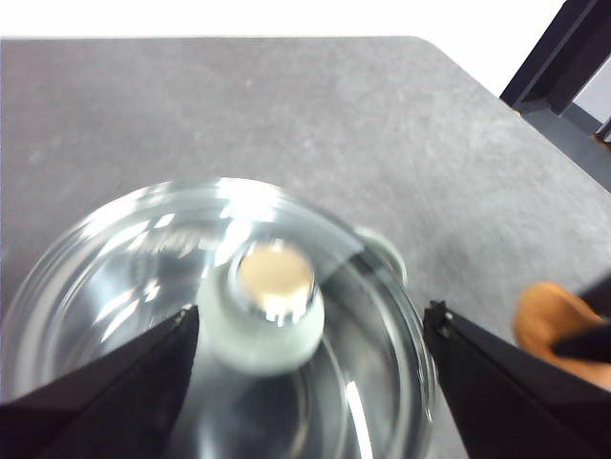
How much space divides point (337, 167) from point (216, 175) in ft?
0.584

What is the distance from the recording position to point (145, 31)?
0.656 metres

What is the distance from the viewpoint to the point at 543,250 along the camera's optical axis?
2.117ft

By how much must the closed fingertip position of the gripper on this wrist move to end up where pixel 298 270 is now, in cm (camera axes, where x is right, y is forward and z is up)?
(-0.7, 9.5, 0.6)

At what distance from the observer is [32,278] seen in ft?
0.773

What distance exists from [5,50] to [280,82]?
1.222ft

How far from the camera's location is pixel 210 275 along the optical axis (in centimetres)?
23.7

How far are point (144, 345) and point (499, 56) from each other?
156.2cm

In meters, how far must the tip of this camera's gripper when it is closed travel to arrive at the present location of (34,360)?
0.166

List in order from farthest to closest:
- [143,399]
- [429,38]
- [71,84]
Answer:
[429,38]
[71,84]
[143,399]

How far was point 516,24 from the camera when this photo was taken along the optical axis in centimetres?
127.2

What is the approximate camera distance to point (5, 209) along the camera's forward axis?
406 mm

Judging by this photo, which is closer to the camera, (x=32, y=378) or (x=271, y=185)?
(x=32, y=378)

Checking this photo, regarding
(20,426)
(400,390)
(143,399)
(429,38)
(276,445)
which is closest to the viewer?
(20,426)

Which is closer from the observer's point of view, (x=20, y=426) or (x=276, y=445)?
(x=20, y=426)

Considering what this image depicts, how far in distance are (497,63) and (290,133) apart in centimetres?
110.3

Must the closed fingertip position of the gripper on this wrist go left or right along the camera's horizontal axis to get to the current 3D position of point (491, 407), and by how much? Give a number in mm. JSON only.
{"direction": "right", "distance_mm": 39}

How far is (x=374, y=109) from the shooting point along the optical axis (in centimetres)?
75.3

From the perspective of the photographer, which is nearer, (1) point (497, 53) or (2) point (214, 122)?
(2) point (214, 122)

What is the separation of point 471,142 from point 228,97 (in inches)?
17.30

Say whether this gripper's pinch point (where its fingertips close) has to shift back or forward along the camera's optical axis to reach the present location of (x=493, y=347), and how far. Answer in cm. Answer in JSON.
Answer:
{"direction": "back", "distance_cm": 3.4}

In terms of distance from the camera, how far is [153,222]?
291mm

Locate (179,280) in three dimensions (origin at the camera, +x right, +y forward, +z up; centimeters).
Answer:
(-9.6, 31.6, -3.7)

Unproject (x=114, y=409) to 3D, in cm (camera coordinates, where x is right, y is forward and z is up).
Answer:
(-3.9, 8.5, -3.5)

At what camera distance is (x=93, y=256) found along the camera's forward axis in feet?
0.859

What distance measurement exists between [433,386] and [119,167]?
39.4 cm

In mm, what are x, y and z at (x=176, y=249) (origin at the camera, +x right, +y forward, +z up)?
(-96, 307, -13)
